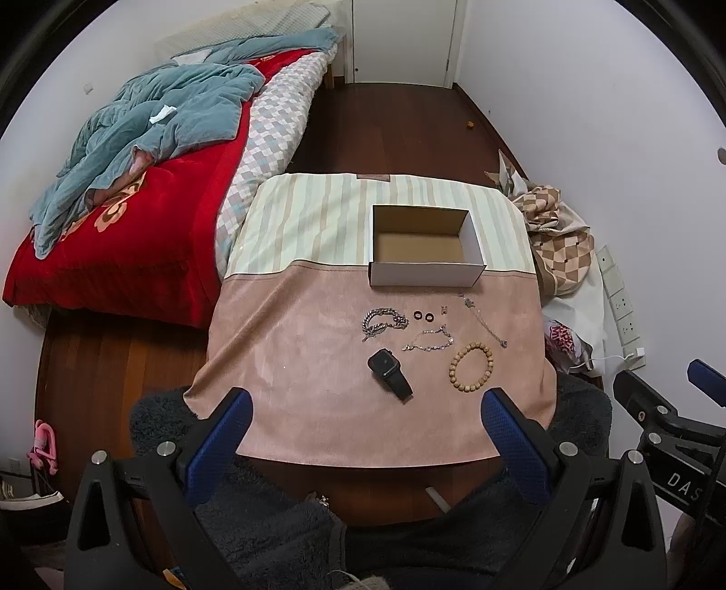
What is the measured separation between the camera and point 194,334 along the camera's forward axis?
87.5cm

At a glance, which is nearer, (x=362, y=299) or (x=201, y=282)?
(x=362, y=299)

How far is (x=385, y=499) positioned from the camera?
686mm

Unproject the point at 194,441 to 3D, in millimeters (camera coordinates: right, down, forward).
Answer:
(-55, 43, 70)

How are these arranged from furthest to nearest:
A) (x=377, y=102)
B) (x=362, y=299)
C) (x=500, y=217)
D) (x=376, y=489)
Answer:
(x=377, y=102) → (x=376, y=489) → (x=500, y=217) → (x=362, y=299)

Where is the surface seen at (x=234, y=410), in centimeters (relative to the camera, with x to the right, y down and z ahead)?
(-5.0, 4.0, 9.4)

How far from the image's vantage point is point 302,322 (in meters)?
0.43

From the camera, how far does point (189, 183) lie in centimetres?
50.0

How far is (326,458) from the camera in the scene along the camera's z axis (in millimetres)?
341

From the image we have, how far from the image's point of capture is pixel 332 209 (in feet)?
1.70

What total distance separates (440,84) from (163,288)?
2567 mm

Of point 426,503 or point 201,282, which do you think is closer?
point 201,282

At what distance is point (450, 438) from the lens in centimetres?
35.4

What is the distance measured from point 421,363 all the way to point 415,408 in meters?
0.07

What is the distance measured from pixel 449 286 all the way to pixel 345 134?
1.38 metres

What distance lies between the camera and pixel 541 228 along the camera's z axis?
0.79 m

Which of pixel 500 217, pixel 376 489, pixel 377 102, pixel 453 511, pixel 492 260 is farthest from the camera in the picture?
pixel 377 102

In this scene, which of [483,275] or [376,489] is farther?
[376,489]

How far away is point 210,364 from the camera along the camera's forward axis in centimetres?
37.3

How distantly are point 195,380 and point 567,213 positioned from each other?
1.22 meters

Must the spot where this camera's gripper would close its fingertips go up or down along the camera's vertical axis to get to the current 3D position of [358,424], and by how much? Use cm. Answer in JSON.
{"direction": "down", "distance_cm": 12.8}

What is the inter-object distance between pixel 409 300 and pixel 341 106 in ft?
5.96

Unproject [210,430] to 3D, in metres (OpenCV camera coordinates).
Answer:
(-0.053, 0.042, 0.078)

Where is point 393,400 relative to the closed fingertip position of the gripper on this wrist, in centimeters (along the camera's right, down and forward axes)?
(4.0, 9.6, 24.9)

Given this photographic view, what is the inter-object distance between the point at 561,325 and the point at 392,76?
7.593 ft

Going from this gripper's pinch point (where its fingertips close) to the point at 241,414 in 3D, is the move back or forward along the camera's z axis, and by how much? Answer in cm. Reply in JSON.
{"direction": "back", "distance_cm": 3.0}

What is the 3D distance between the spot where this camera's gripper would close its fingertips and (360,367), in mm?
275
